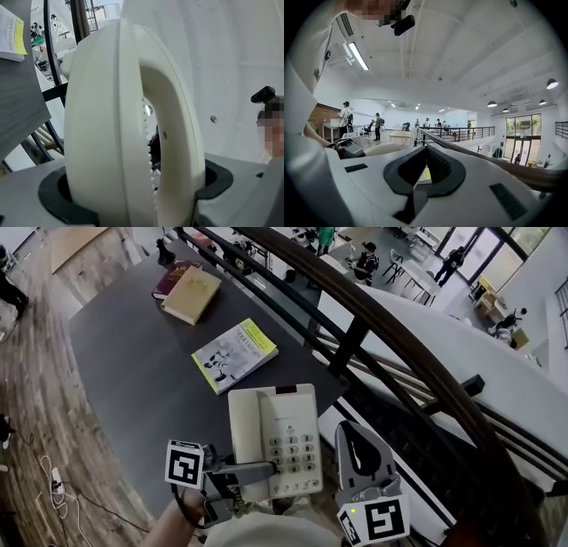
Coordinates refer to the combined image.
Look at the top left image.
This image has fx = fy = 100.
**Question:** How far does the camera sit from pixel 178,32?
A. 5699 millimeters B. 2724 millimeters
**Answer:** B.

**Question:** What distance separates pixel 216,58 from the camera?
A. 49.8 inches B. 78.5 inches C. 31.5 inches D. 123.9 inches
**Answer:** B.

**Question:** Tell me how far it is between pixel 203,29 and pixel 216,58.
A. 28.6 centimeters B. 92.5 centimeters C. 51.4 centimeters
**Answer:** B.

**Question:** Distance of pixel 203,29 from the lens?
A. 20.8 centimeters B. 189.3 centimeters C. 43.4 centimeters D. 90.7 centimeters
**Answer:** B.

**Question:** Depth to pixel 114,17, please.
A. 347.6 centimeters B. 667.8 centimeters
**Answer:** A.

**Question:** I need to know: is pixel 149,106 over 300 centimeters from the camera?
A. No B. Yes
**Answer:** B.

